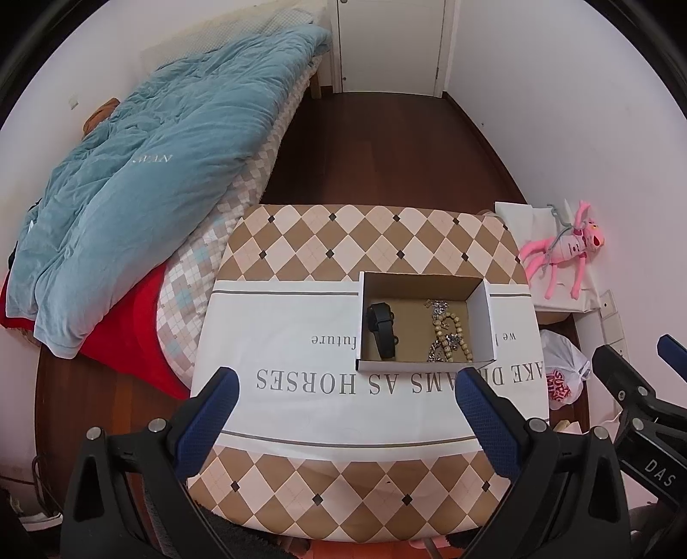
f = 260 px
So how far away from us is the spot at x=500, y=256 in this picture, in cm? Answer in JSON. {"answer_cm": 44.0}
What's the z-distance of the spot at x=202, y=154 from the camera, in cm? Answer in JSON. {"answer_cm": 40.2}
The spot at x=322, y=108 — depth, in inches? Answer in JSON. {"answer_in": 63.5}
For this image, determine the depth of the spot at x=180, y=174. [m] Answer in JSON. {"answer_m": 0.373}
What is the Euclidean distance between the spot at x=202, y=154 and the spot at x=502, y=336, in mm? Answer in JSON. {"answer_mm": 629}
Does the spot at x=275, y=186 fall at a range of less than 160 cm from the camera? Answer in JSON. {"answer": true}
